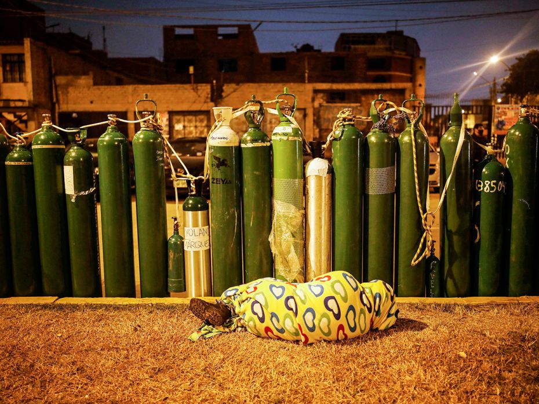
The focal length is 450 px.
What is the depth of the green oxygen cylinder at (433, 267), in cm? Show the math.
Edges: (433, 245), (433, 297)
Actual size ≈ 35.7 cm
Apparent size = 297 − 245 = 52 px
Depth = focal length × actual size / apparent size = 450 × 35.7 / 52 = 308.9 cm
